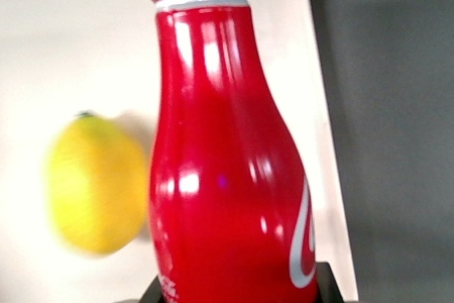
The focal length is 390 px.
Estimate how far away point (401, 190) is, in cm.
22.1
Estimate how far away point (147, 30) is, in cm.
23.4
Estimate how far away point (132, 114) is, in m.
0.24
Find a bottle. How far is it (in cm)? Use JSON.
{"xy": [230, 216], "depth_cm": 10.3}
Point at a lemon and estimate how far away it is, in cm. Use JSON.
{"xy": [96, 175], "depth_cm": 20.6}
